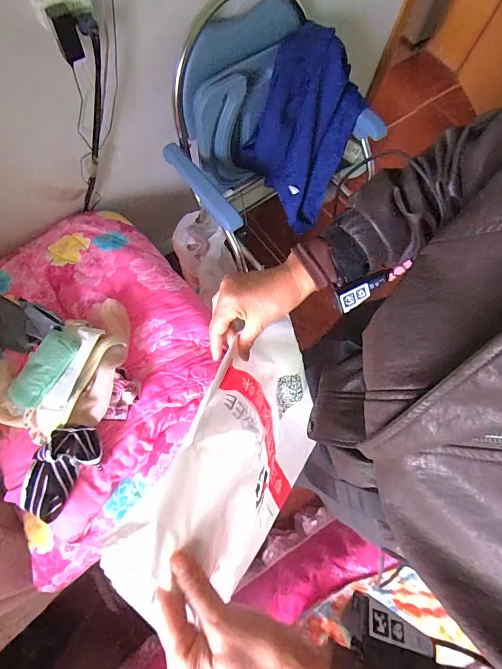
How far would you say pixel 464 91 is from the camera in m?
1.64

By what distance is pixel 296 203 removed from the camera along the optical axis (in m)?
1.14

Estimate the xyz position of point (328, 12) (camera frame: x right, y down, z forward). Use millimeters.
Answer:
(251, -1050, 1151)

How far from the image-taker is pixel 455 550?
0.22 meters

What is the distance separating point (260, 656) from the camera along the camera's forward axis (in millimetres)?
255

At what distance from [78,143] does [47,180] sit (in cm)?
13.6

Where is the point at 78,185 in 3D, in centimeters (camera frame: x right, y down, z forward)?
(-45.5, -39.3, 92.9)

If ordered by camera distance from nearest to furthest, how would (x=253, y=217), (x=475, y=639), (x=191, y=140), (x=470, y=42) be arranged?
(x=475, y=639), (x=191, y=140), (x=253, y=217), (x=470, y=42)

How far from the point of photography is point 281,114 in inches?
37.07

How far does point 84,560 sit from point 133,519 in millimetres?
555

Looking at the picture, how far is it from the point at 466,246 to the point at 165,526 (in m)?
0.30

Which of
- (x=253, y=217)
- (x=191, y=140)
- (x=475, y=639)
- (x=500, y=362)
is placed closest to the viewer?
(x=500, y=362)

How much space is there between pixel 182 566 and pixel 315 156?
107.1 cm

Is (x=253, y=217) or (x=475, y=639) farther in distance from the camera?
(x=253, y=217)

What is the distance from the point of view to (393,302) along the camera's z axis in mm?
267

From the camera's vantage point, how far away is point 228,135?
0.96m

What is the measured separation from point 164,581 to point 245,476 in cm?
15.1

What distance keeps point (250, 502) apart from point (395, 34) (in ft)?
6.59

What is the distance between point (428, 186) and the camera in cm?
37.4

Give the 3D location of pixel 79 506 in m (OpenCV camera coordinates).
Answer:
(-0.326, 0.323, 0.701)

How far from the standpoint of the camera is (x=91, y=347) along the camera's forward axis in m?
0.74

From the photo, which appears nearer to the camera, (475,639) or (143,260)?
(475,639)

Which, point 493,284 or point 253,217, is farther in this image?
point 253,217
